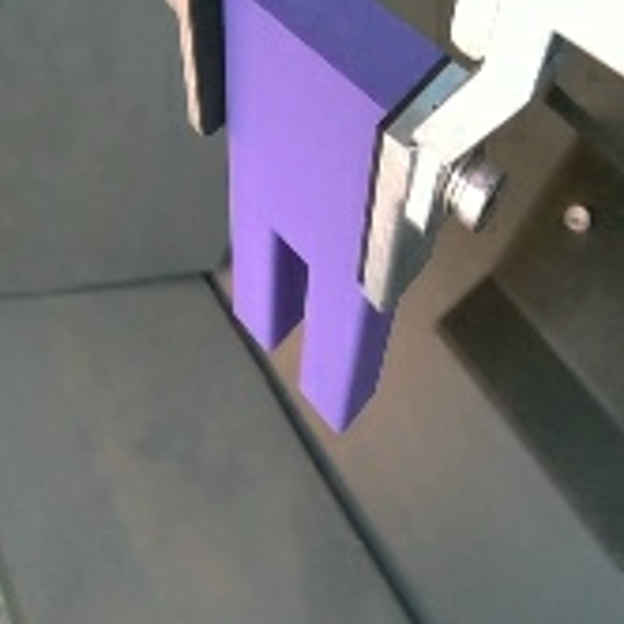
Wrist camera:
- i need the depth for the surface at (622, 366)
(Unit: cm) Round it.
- 29 cm
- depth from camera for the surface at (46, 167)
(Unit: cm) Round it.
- 42 cm
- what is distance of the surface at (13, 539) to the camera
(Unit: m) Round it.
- 0.38 m
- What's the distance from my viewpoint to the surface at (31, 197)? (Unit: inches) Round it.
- 17 in
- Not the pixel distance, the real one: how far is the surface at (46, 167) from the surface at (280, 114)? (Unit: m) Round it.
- 0.34 m
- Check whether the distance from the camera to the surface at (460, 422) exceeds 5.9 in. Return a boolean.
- true
